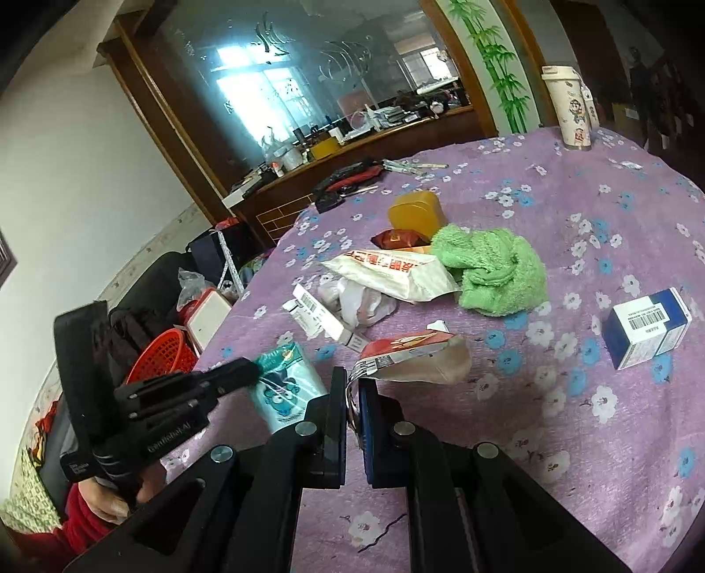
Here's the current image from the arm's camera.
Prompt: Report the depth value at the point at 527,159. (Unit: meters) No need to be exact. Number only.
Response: 0.39

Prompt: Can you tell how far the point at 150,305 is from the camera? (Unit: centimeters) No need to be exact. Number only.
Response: 111

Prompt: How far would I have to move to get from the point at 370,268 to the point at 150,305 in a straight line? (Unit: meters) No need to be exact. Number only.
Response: 1.34

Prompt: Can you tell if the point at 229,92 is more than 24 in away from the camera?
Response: yes

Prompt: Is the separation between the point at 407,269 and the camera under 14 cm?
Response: no

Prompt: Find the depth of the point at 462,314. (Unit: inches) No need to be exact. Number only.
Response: 9

